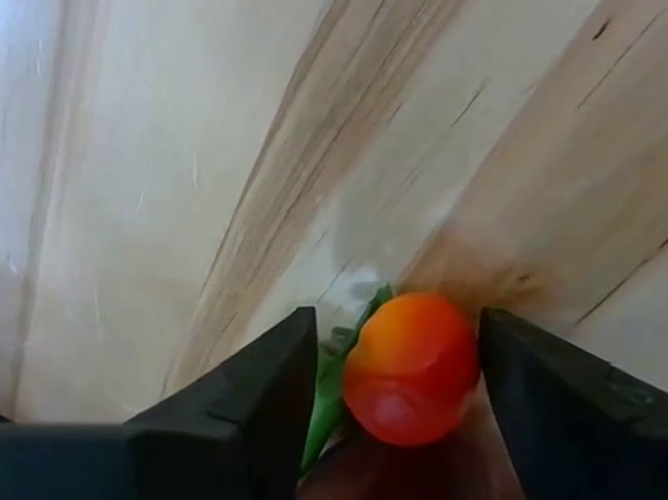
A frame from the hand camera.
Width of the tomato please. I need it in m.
0.027m.
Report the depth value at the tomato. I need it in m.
0.097m.
